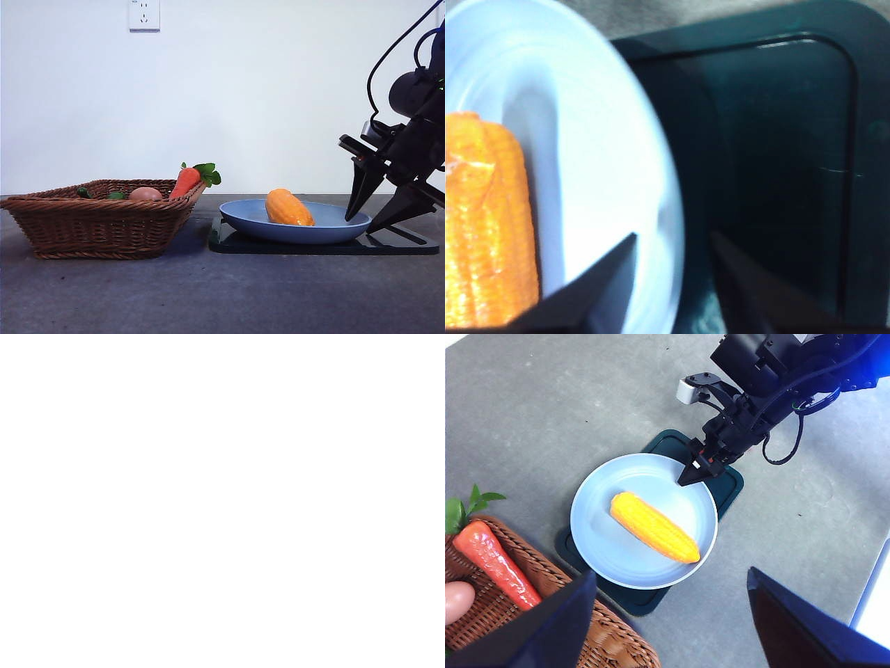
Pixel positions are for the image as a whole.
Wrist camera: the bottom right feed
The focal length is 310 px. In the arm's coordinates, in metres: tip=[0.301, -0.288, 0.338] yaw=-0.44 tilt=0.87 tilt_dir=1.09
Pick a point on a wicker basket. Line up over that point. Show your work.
Wicker basket: pixel (612, 640)
Spot straight below the gripper: (662, 647)
Gap right in the image ≈ -0.057 m
Gap up in the image ≈ 0.004 m
Image right, in the arm's axes = (cos(yaw), sin(yaw)) = (cos(-0.44), sin(-0.44)) = (0.905, -0.426)
Image up, in the arm's axes = (-sin(yaw), cos(yaw)) = (0.426, 0.905)
Move = gap right × image right + gap up × image up = -0.057 × (0.905, -0.426) + 0.004 × (0.426, 0.905) = (-0.050, 0.028) m
New position = tip + move = (0.301, -0.288) + (-0.050, 0.028) = (0.251, -0.260) m
Distance to move = √((-0.050)² + 0.028²) = 0.057 m
Lined up already (within 0.02 m)? 0.057 ≥ 0.02, so no
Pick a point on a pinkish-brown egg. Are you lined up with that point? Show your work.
Pinkish-brown egg: pixel (456, 602)
Spot straight below the gripper: (662, 647)
Gap right in the image ≈ -0.233 m
Gap up in the image ≈ 0.042 m
Image right, in the arm's axes = (cos(yaw), sin(yaw)) = (cos(-0.44), sin(-0.44)) = (0.905, -0.426)
Image up, in the arm's axes = (-sin(yaw), cos(yaw)) = (0.426, 0.905)
Move = gap right × image right + gap up × image up = -0.233 × (0.905, -0.426) + 0.042 × (0.426, 0.905) = (-0.193, 0.137) m
New position = tip + move = (0.301, -0.288) + (-0.193, 0.137) = (0.108, -0.151) m
Distance to move = √((-0.193)² + 0.137²) = 0.237 m
Lined up (within 0.02 m)? 0.237 ≥ 0.02, so no
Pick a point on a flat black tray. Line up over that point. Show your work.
Flat black tray: pixel (730, 483)
Spot straight below the gripper: (662, 647)
Gap right in the image ≈ 0.105 m
Gap up in the image ≈ 0.234 m
Image right, in the arm's axes = (cos(yaw), sin(yaw)) = (cos(-0.44), sin(-0.44)) = (0.905, -0.426)
Image up, in the arm's axes = (-sin(yaw), cos(yaw)) = (0.426, 0.905)
Move = gap right × image right + gap up × image up = 0.105 × (0.905, -0.426) + 0.234 × (0.426, 0.905) = (0.195, 0.167) m
New position = tip + move = (0.301, -0.288) + (0.195, 0.167) = (0.496, -0.121) m
Distance to move = √(0.195² + 0.167²) = 0.257 m
Lined up already (within 0.02 m)? 0.257 ≥ 0.02, so no
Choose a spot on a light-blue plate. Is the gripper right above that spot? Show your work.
Light-blue plate: pixel (606, 542)
Spot straight below the gripper: (662, 647)
Gap right in the image ≈ -0.081 m
Gap up in the image ≈ 0.132 m
Image right, in the arm's axes = (cos(yaw), sin(yaw)) = (cos(-0.44), sin(-0.44)) = (0.905, -0.426)
Image up, in the arm's axes = (-sin(yaw), cos(yaw)) = (0.426, 0.905)
Move = gap right × image right + gap up × image up = -0.081 × (0.905, -0.426) + 0.132 × (0.426, 0.905) = (-0.017, 0.154) m
New position = tip + move = (0.301, -0.288) + (-0.017, 0.154) = (0.284, -0.134) m
Distance to move = √((-0.017)² + 0.154²) = 0.155 m
Lined up (within 0.02 m)? 0.155 ≥ 0.02, so no
